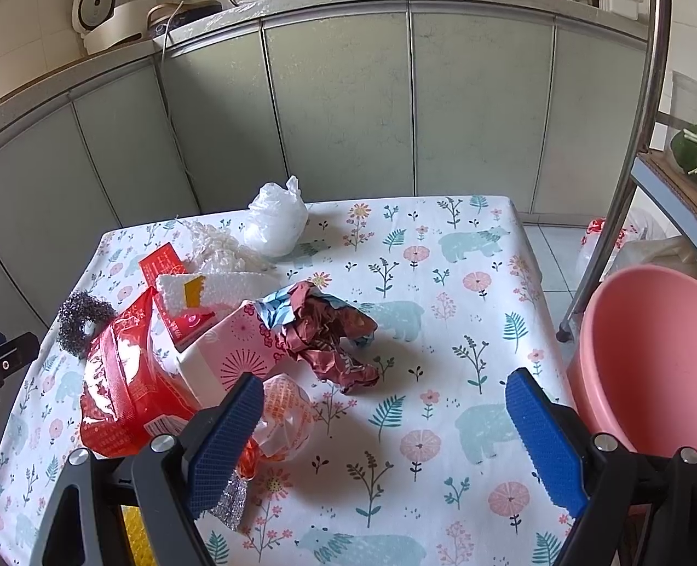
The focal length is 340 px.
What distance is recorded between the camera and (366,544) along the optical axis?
0.137 m

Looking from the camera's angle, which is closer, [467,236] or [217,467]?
[217,467]

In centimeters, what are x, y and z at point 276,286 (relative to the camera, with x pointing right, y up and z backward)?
(-5.8, -0.2, -26.6)

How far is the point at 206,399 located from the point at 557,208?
3.804 feet

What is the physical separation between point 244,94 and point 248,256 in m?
0.810

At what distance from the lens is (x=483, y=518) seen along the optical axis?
0.444 feet

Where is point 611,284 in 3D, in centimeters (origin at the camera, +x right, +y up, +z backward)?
(21.7, -0.2, -21.8)

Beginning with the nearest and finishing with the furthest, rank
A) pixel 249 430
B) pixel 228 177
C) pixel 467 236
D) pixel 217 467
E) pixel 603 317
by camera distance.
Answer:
1. pixel 217 467
2. pixel 249 430
3. pixel 603 317
4. pixel 467 236
5. pixel 228 177

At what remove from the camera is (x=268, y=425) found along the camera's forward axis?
14.2cm

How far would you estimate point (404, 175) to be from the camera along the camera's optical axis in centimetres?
98.7

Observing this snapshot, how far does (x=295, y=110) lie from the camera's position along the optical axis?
87.8cm

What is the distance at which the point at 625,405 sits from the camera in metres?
0.262

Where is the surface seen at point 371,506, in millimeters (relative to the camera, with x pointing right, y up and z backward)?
(9, -120, -153)

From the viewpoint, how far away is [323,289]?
0.277 meters

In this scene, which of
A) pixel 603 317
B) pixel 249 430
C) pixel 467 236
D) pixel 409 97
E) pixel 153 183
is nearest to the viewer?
pixel 249 430

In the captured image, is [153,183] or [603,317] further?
[153,183]

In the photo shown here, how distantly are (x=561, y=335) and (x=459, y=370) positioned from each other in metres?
0.659

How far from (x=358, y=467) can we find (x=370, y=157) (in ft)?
3.025

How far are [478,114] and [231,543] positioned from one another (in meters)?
1.003

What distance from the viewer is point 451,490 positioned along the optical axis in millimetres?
151

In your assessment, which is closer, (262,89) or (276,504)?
(276,504)

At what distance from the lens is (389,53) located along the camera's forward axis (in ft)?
2.397

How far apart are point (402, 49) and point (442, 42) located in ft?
0.355
